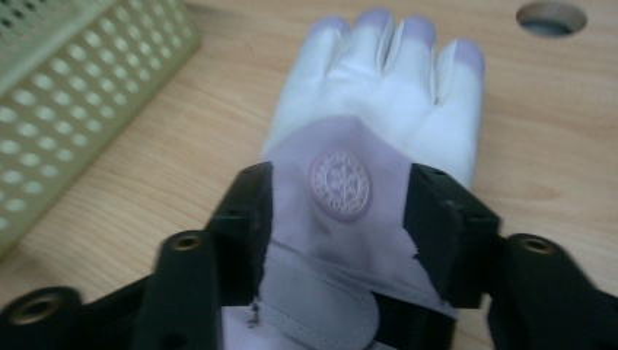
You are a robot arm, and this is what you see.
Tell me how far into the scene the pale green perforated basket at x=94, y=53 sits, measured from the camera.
22.8 cm or so.
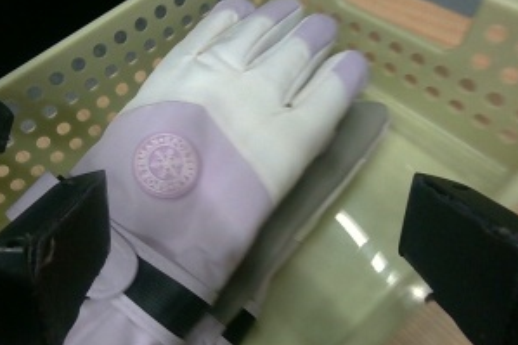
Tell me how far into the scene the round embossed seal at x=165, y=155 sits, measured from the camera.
16.7 cm or so.
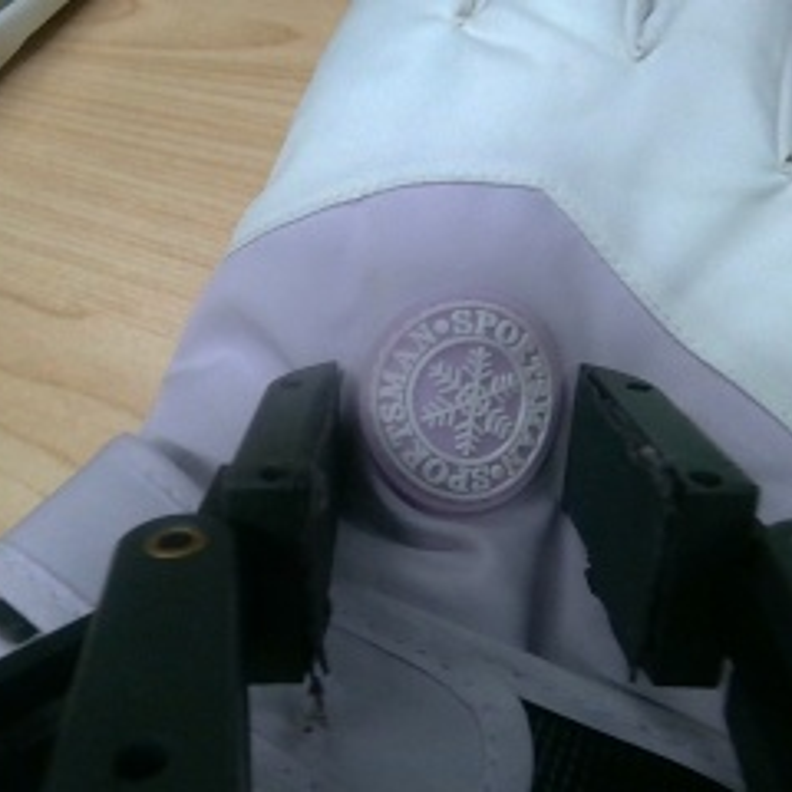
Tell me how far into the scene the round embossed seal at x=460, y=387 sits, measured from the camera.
9.4 cm or so.
